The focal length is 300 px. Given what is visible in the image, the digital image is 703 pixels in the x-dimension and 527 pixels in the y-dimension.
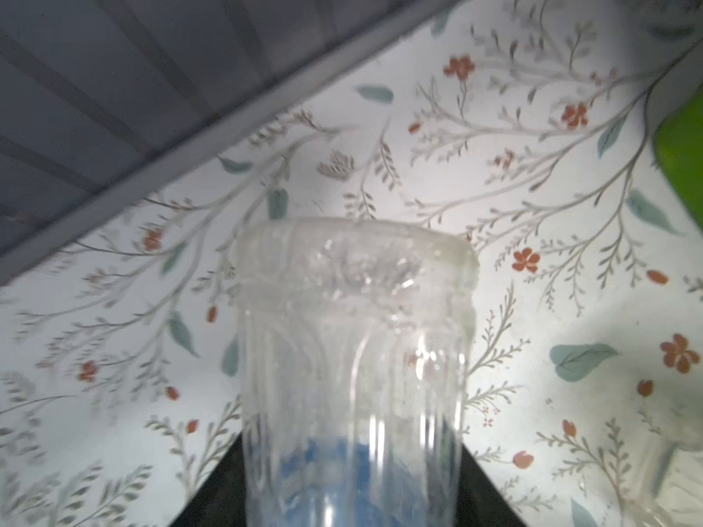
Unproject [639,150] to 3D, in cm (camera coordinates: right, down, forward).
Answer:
(16.4, -6.1, 17.4)

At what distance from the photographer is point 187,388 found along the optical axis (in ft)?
0.603

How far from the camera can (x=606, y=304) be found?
0.530 ft

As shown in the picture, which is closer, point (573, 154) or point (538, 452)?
point (538, 452)

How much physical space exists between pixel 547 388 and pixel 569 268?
0.205 feet

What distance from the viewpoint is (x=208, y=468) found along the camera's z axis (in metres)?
0.173

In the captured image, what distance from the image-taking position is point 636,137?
17.5 centimetres

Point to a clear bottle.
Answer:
[355, 341]

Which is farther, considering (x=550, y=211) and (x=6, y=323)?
(x=6, y=323)

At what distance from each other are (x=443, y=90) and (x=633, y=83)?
109 mm

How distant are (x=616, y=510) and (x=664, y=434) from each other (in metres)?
0.042

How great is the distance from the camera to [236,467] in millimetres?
71

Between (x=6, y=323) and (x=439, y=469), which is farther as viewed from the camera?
(x=6, y=323)

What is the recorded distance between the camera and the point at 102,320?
200 mm

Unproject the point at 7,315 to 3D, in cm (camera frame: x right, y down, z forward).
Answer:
(-25.5, 3.6, 21.2)

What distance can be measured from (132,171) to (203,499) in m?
0.267

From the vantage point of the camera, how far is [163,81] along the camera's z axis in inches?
7.87

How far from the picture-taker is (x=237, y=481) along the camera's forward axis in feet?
0.229
